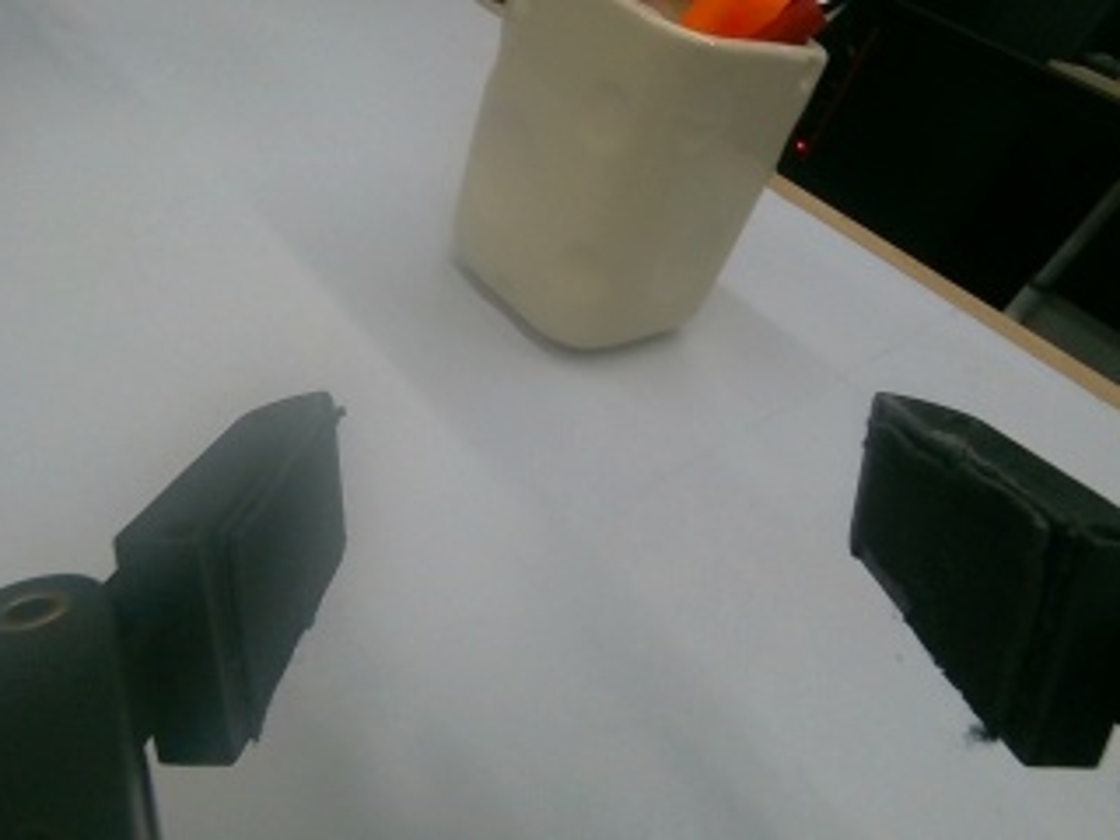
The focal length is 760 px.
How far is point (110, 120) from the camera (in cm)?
29.2
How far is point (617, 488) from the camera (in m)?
0.221
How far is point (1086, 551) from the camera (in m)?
0.066
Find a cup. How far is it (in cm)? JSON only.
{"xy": [621, 166], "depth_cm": 21.5}
